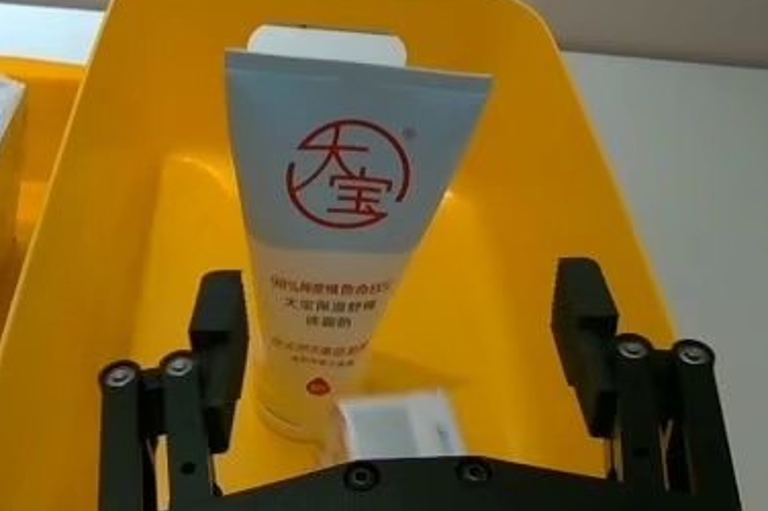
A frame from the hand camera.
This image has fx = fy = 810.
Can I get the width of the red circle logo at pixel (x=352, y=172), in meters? 0.03
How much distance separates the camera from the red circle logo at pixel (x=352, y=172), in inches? 9
